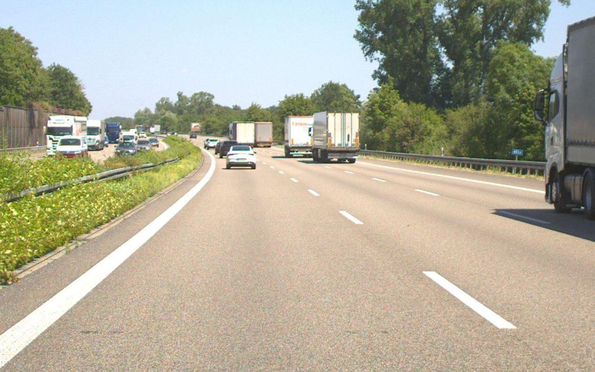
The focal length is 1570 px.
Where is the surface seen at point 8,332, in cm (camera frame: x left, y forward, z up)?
(236, 1278, -119)

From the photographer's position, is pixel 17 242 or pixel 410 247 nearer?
pixel 17 242

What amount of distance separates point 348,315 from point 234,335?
184 centimetres

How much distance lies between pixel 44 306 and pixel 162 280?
2995mm

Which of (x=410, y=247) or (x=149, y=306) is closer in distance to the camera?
(x=149, y=306)

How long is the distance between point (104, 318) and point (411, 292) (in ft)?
13.0

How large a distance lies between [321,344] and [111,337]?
66.5 inches

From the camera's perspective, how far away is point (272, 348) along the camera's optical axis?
39.2 feet

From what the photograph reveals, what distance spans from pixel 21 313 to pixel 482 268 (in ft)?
23.6

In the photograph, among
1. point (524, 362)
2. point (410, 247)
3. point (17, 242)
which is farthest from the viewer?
point (410, 247)

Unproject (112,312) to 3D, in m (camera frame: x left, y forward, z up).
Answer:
(1.70, 14.43, -1.15)

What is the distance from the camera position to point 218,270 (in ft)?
63.2

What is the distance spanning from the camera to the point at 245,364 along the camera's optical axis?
10.9m

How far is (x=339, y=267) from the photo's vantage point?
1964cm

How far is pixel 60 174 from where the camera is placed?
32.4 meters

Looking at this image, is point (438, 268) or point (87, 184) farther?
point (87, 184)

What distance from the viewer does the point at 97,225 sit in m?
27.4

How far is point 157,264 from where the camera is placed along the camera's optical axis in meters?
20.2

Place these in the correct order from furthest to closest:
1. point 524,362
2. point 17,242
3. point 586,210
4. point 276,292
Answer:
1. point 586,210
2. point 17,242
3. point 276,292
4. point 524,362

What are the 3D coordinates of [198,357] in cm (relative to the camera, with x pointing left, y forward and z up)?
(71, 1129, -122)

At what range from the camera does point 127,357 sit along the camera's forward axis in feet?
37.6

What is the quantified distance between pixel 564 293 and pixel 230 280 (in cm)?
381

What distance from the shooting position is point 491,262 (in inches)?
810
